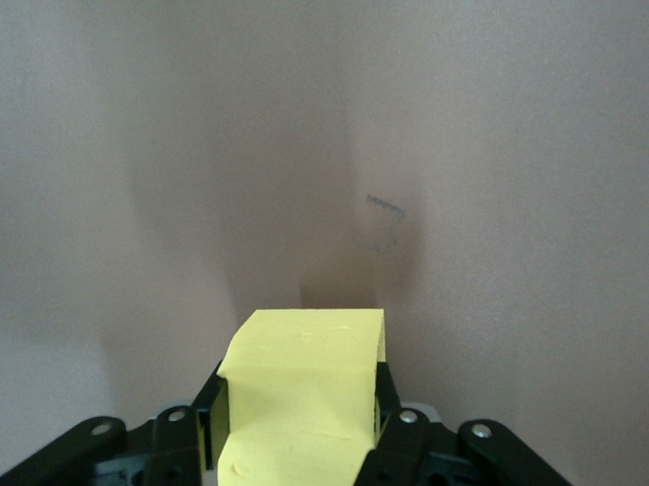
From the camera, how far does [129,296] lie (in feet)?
0.741

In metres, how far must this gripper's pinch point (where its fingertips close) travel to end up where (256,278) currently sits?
0.070

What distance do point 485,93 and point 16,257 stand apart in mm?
276

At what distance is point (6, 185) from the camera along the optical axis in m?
0.229

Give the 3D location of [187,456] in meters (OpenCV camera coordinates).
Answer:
(-0.033, 0.049, 0.091)

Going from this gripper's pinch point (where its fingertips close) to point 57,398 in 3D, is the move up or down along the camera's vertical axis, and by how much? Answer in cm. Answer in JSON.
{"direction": "down", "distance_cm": 3.5}

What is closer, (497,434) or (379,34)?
(497,434)

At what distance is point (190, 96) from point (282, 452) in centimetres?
17.0

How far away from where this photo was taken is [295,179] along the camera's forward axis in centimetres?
19.6

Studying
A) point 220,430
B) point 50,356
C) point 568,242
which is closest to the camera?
point 220,430

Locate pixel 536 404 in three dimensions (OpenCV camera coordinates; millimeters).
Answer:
(103, 77, 192)

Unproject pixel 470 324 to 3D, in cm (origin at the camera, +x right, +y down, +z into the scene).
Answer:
(7.0, 3.8, 19.2)

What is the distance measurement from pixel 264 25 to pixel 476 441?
0.191 metres

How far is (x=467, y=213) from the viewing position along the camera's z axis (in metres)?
0.183

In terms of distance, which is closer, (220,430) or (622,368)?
(220,430)

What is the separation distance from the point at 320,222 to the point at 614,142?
0.133 metres

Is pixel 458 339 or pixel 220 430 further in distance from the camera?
pixel 458 339

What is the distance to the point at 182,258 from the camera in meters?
0.215

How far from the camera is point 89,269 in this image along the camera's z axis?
0.228 m

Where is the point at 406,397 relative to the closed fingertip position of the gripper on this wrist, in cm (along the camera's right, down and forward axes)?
(5.1, 1.6, 4.0)

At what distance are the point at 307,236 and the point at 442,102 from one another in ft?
0.293

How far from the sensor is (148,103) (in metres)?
0.204

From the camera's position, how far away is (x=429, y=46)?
0.570 ft

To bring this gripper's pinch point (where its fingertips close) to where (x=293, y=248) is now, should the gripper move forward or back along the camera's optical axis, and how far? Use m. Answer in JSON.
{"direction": "forward", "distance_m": 0.038}

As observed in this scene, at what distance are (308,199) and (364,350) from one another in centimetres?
8.3

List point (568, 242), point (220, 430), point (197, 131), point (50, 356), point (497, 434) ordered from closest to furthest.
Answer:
point (497, 434)
point (220, 430)
point (568, 242)
point (197, 131)
point (50, 356)

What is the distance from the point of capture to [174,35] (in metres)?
0.195
